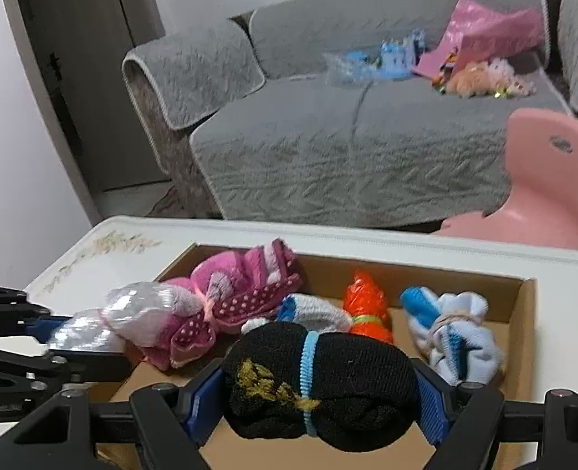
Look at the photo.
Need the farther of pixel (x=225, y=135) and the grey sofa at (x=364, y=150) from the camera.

Pixel (x=225, y=135) is deeper.

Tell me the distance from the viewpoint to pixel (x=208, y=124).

Approximately 136.9 cm.

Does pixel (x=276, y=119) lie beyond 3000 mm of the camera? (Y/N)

N

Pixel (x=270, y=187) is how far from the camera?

Estimated at 126.8 cm.

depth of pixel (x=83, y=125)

234.0 cm.

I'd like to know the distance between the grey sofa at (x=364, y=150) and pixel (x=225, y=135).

Best guess: 47.2 cm.

